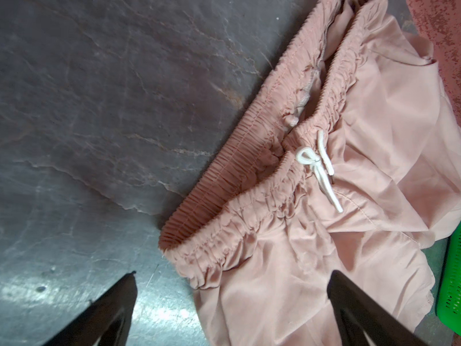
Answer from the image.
For the tool tip to get to the white drawstring located at (306, 156), move it 2.6in right, 0.9in up and 3.8in forward.
